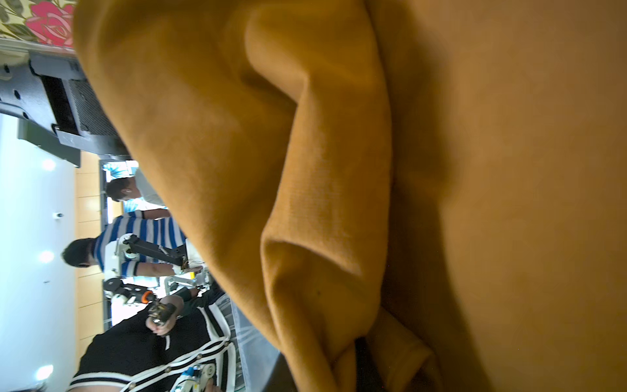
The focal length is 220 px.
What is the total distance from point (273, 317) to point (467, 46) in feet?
0.27

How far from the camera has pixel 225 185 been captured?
64mm

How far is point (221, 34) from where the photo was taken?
64 millimetres

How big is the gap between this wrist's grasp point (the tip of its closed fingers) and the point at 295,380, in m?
0.04

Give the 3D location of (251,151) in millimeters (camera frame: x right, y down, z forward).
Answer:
(-20, -13, 65)

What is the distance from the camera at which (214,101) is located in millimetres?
63

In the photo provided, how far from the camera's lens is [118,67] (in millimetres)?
62

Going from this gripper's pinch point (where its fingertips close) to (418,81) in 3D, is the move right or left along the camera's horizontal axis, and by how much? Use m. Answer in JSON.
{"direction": "right", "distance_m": 0.026}

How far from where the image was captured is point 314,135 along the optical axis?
5.6 cm

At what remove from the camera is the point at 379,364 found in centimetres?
7.0

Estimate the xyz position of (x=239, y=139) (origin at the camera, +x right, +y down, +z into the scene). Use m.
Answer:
(-0.023, -0.015, 0.063)

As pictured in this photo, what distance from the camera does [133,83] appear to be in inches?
2.47

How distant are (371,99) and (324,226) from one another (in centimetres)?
3.5

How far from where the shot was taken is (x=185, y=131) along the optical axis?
0.06m

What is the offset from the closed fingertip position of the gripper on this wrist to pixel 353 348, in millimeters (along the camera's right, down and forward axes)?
(11, -5, -24)

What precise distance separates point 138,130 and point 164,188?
1.7 centimetres

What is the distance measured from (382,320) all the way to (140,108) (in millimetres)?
100

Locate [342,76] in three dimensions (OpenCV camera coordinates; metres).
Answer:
(0.006, -0.029, 0.057)

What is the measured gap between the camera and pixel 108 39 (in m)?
0.06

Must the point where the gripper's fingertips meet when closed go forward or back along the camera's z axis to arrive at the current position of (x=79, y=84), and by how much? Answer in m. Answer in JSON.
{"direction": "forward", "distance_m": 0.049}

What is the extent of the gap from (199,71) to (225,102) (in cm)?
1.1

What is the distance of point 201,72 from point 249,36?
1.7cm
